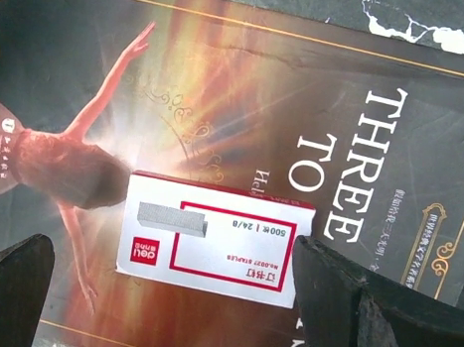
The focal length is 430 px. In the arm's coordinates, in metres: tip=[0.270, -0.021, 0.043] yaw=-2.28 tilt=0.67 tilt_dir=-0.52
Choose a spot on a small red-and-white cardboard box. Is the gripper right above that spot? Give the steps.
Small red-and-white cardboard box: at (208, 234)
Going straight down, the gripper lands at: (177, 231)
Gap right in the image ≈ 0.012 m
Gap up in the image ≈ 0.000 m
Image right, in the arm's axes = (cos(yaw), sin(yaw)) = (cos(-2.28), sin(-2.28)) = (-0.651, -0.759)
Image up, in the arm's axes = (-sin(yaw), cos(yaw)) = (0.759, -0.651)
Move = gap right × image right + gap up × image up = 0.012 × (-0.651, -0.759) + 0.000 × (0.759, -0.651) = (-0.008, -0.009) m
New position = tip + move = (0.270, -0.021) + (-0.008, -0.009) = (0.262, -0.030) m
Distance to move = √((-0.008)² + (-0.009)²) = 0.012 m
Lined up (within 0.02 m)? 0.012 < 0.02, so yes
